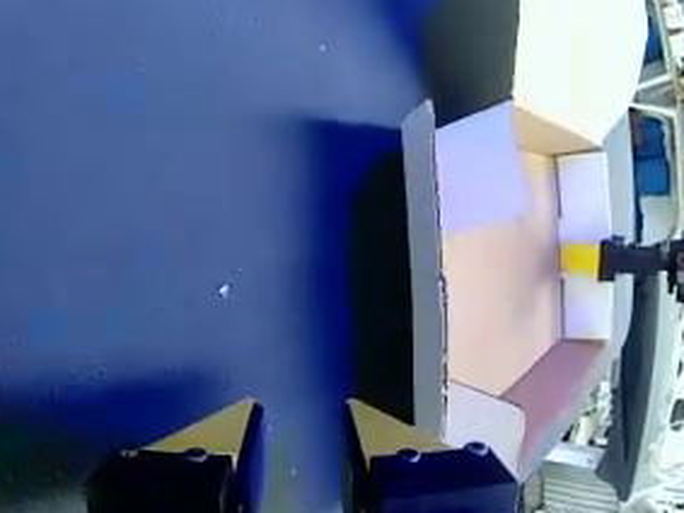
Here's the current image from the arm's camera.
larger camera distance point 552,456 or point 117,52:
point 552,456
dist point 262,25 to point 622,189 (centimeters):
60.0
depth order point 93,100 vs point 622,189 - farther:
point 622,189
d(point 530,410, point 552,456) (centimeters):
141.6
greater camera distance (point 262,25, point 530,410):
point 530,410
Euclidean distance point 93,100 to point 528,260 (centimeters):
26.0
